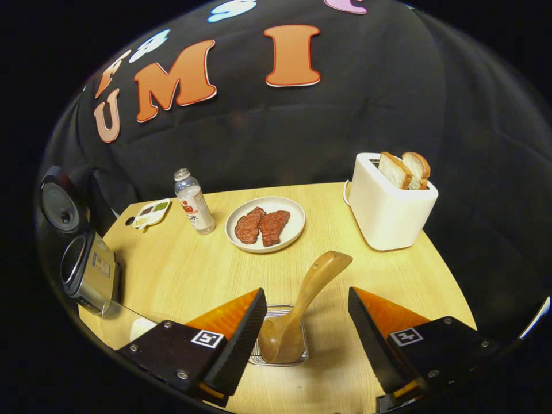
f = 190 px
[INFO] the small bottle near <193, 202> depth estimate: 410 mm
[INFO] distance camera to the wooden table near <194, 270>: 368 mm
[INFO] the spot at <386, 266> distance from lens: 296 mm
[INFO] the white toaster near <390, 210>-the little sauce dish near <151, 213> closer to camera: the white toaster
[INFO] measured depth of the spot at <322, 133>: 536 mm
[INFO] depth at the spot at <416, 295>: 221 mm
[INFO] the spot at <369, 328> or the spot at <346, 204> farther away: the spot at <346, 204>
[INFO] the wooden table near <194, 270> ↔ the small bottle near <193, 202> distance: 177 mm
